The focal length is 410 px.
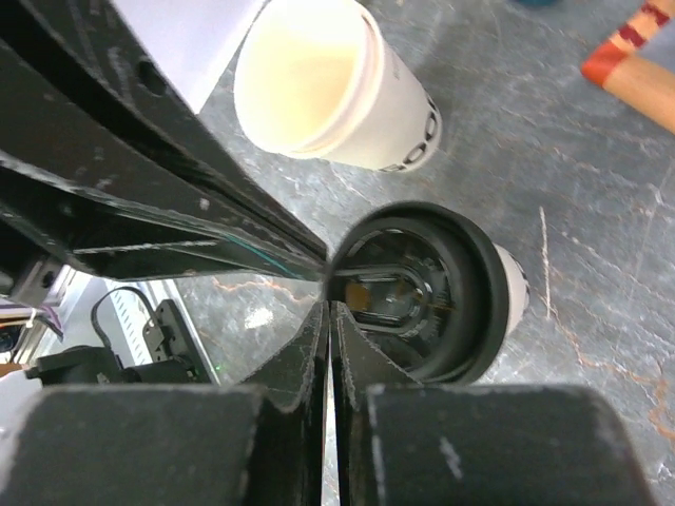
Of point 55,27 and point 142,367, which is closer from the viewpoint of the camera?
point 55,27

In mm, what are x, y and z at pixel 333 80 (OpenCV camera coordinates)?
(-1, -108, 256)

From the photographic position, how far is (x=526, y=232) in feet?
0.856

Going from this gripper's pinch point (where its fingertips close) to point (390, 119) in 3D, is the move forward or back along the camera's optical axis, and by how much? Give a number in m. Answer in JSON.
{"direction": "forward", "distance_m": 0.082}

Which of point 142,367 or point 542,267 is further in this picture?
point 142,367

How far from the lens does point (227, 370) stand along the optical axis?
426mm

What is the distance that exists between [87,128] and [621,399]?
27.7cm

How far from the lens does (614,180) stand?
9.20 inches

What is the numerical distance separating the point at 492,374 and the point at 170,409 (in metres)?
0.272

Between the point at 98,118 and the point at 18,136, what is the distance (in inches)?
1.19

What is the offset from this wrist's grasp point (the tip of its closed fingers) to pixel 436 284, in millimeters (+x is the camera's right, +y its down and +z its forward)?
(42, -9, 15)

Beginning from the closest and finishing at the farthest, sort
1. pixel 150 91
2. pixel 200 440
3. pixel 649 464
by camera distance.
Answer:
pixel 200 440, pixel 150 91, pixel 649 464

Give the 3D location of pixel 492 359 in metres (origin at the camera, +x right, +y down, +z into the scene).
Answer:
(0.062, 0.042, 0.161)

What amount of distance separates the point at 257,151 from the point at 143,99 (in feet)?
1.034

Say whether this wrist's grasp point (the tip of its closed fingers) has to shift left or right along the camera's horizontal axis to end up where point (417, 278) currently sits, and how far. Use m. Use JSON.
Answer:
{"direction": "right", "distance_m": 0.035}

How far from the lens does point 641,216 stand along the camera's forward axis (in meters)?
0.226

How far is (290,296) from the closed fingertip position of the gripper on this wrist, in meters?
0.233

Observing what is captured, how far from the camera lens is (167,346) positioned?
0.469 metres

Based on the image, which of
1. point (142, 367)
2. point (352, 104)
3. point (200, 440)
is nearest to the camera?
point (200, 440)

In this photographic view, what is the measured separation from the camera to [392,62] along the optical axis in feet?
0.706

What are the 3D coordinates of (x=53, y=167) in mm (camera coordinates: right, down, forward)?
(-61, -19, 88)

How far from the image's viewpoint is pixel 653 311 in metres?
0.221

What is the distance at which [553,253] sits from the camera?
0.251 meters

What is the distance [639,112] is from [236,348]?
0.374 metres

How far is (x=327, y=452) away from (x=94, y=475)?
7.7 centimetres

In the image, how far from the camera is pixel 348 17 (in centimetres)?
20.0

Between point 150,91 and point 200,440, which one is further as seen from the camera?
point 150,91
